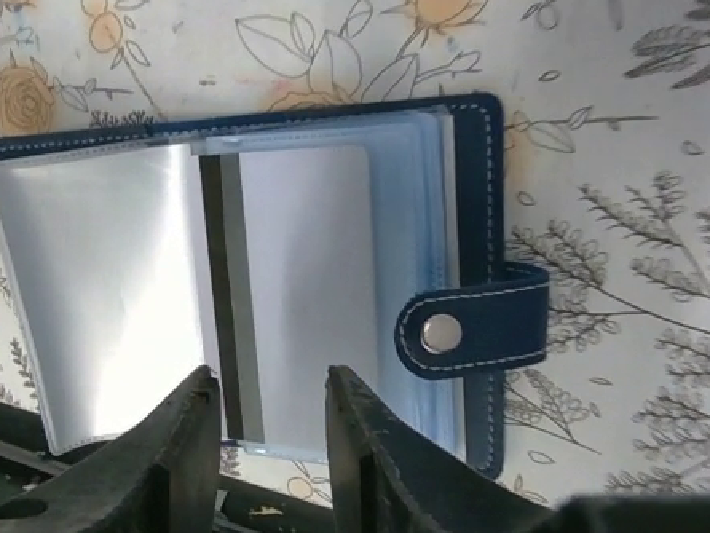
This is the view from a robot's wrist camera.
(1) How far away is the card holder at (x=469, y=327) from the hand's fingertips in centimetres?
Solution: approx. 4.8 cm
